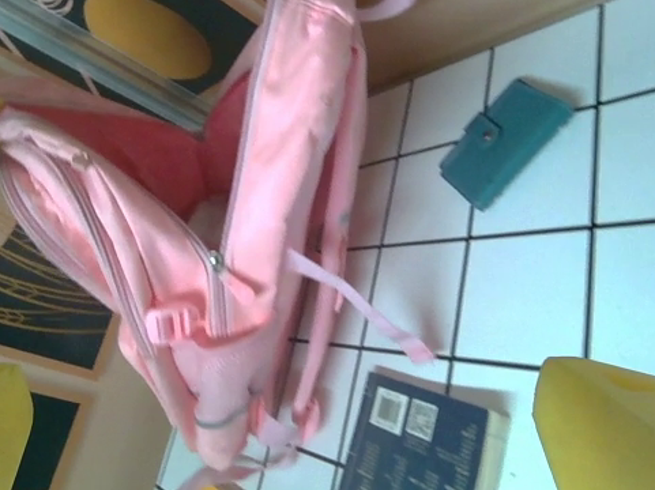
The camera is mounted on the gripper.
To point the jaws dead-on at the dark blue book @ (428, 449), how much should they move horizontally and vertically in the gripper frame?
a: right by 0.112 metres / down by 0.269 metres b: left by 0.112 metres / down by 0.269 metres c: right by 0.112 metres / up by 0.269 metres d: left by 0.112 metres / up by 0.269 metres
a
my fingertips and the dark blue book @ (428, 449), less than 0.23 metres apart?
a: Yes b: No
b
